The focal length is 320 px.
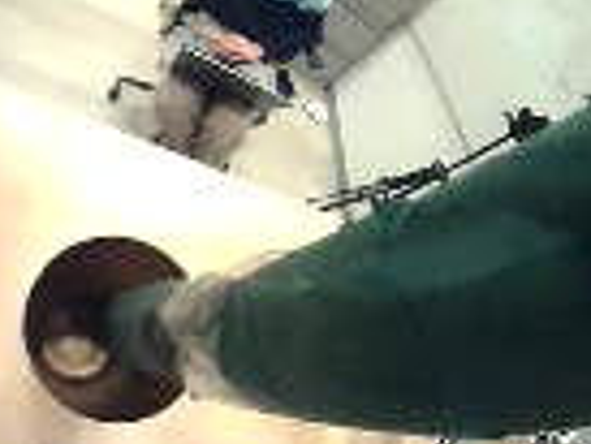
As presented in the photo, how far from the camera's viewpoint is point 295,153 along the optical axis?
6.450 ft

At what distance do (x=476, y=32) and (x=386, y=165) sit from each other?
0.953 meters

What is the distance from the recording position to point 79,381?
0.173m

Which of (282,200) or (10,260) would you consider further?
(282,200)

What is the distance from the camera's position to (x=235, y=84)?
0.761m

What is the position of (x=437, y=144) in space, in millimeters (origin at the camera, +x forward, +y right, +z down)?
(1607, 760, -399)

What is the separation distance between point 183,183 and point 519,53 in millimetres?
1715

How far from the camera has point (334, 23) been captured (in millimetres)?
1973

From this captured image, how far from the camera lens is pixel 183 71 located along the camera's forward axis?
2.517ft

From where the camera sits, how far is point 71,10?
46.64 inches

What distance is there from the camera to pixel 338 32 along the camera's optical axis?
6.695 ft

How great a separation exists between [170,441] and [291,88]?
7.096 feet

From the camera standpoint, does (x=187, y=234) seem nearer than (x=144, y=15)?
Yes

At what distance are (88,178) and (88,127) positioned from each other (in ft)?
0.304

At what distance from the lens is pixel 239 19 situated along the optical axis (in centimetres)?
95.3

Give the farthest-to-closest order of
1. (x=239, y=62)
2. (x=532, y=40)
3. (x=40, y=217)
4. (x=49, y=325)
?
(x=532, y=40) > (x=239, y=62) > (x=40, y=217) > (x=49, y=325)

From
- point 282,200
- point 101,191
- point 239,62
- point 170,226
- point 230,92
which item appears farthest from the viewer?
point 239,62

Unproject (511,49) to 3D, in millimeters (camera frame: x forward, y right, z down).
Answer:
(1333, 1129, -855)

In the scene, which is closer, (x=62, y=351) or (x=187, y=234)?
(x=62, y=351)

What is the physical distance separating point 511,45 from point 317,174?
135.0 centimetres

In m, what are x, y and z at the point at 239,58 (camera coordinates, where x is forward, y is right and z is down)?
(0.965, -0.182, -0.539)

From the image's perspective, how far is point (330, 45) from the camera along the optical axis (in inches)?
84.15

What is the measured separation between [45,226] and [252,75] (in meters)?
0.858
